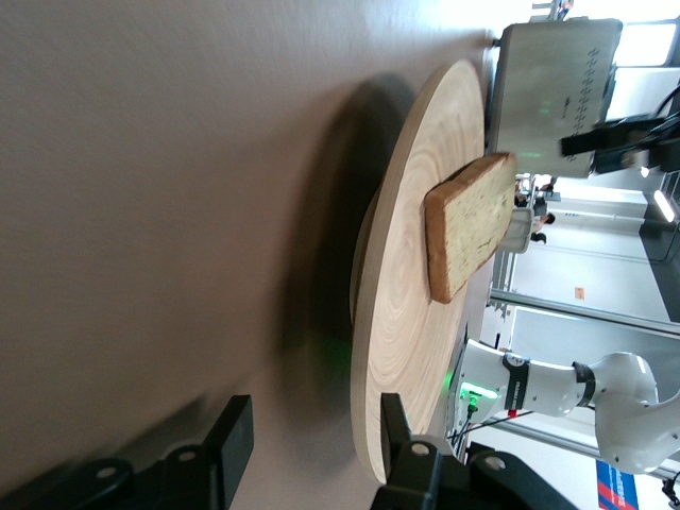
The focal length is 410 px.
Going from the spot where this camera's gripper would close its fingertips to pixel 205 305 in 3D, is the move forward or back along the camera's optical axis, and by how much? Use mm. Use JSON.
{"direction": "back", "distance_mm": 19}

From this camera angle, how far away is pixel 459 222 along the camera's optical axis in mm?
336

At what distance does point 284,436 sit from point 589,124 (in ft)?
2.16

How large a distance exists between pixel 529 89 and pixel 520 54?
0.06m

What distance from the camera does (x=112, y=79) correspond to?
0.332ft

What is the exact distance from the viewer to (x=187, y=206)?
130 millimetres

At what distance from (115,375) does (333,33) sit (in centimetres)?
17.3

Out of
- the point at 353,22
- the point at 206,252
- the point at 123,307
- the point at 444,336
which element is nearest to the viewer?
the point at 123,307

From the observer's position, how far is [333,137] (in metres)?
0.21

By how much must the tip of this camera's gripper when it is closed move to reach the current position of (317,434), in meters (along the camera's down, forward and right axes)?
(0.046, 0.090, -0.006)

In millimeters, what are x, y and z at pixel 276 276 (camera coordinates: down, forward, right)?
(8, 185, -30)

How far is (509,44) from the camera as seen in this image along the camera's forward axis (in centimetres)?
64.4

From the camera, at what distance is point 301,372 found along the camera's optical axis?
0.725 ft

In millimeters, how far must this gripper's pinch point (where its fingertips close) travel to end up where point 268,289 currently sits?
56

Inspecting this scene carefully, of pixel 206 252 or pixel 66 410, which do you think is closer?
pixel 66 410

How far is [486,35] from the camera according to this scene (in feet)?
1.99

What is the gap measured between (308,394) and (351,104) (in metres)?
0.16

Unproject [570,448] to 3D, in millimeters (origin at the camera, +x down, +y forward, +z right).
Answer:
(784, 1690, 939)

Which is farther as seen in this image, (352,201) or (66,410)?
(352,201)

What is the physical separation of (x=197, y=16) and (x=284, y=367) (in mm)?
151

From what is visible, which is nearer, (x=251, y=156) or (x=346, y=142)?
(x=251, y=156)

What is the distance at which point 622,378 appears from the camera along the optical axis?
0.83 meters

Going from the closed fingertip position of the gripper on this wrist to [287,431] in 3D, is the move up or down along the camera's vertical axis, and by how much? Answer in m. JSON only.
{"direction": "down", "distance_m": 0.029}

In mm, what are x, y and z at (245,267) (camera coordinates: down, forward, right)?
(3, 163, -39)

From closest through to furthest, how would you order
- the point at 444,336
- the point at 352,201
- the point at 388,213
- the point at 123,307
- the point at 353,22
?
the point at 123,307 < the point at 388,213 < the point at 353,22 < the point at 352,201 < the point at 444,336

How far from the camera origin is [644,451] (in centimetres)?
73.6

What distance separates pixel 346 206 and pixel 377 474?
14.7cm
